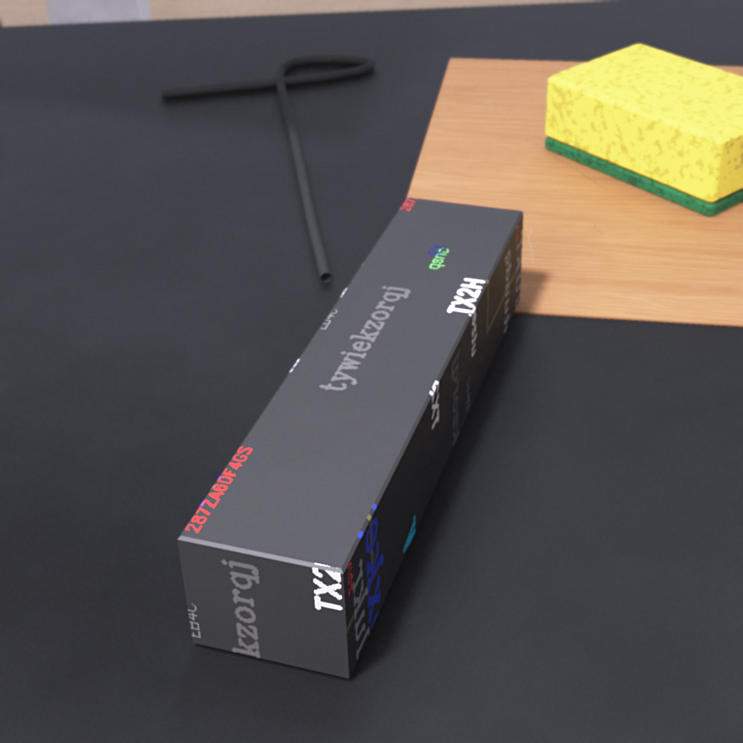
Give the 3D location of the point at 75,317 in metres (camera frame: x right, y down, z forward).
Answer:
(-0.113, -0.021, 0.491)

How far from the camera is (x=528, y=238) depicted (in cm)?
53.1

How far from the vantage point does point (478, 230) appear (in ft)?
1.499

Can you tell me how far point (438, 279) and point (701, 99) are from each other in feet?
0.643

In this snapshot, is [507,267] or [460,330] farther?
[507,267]

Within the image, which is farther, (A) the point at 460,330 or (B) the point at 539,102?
(B) the point at 539,102

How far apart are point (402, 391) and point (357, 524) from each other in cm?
6.0

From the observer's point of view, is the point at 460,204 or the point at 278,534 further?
the point at 460,204

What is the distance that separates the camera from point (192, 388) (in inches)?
17.68

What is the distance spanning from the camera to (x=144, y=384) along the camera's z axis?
1.484ft

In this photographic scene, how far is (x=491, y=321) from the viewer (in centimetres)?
44.3

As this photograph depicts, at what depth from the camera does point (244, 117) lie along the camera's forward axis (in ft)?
2.126

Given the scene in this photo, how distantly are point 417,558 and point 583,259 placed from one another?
18.8cm

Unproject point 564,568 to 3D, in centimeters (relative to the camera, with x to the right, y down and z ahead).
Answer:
(5.5, 5.7, 36.8)

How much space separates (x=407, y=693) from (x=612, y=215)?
0.279 meters

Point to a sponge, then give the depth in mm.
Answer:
(653,125), 545 mm

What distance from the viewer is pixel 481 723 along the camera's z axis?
32.2 cm

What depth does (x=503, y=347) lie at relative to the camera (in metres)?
0.465
